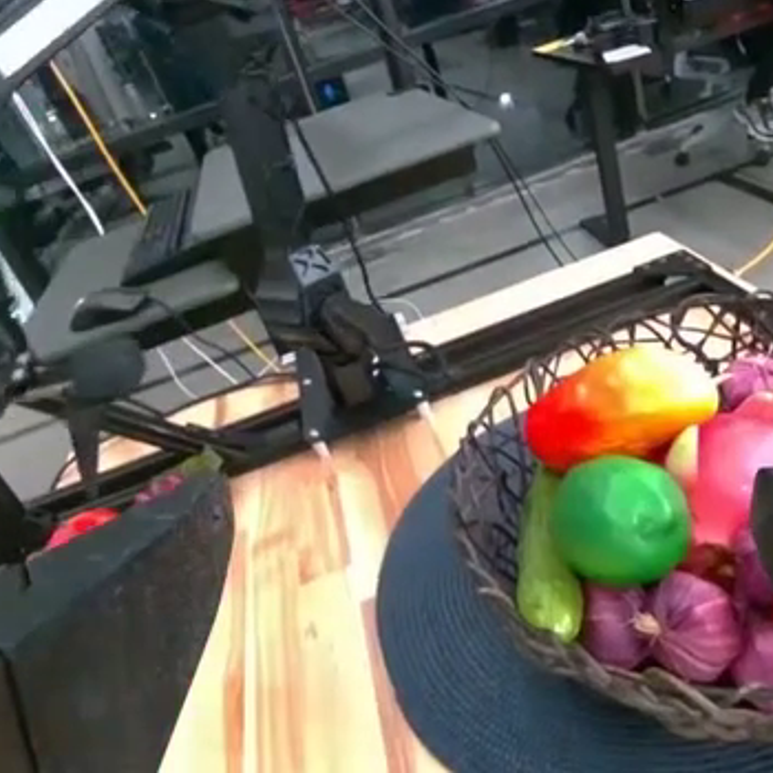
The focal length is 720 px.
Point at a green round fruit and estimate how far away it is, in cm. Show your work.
Pixel: (621, 520)
Edges: (551, 521), (690, 521)
Size in pixels = 690 - 551 = 139 px
True size ≈ 6.8 cm
Depth = focal length × true size / size in pixels = 720 × 6.8 / 139 = 35.2 cm
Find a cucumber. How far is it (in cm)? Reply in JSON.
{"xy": [544, 562], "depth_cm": 38.2}
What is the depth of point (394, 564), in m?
0.527
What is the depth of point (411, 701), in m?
0.428
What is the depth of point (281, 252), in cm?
62.3
